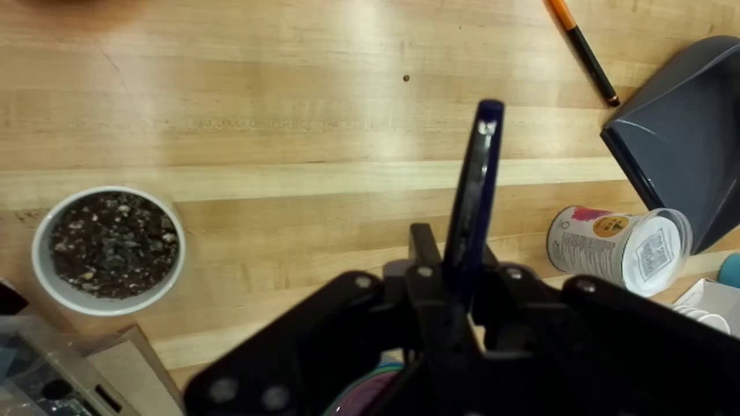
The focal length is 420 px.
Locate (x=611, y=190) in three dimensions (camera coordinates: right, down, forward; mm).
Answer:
(276, -20, 484)

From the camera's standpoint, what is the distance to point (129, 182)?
305mm

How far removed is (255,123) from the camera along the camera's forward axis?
331 millimetres

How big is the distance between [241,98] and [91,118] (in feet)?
0.332

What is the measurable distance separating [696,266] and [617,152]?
23.2 cm

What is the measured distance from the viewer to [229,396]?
0.260 feet

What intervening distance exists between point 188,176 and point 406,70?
202 millimetres

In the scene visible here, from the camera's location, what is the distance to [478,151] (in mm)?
129

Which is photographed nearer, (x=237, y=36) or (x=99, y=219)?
(x=99, y=219)

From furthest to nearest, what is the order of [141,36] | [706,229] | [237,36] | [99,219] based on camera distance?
[706,229] > [237,36] > [141,36] > [99,219]

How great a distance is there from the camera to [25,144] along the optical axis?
28.0 cm

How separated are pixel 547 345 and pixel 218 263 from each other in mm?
292

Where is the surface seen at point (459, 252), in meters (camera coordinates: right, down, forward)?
(0.028, 0.014, 0.135)

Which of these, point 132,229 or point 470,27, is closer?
point 132,229

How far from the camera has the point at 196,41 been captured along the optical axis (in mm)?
308

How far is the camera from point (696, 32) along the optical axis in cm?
50.3

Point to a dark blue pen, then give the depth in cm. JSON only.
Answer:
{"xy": [474, 179], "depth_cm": 13.0}

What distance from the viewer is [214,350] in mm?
344
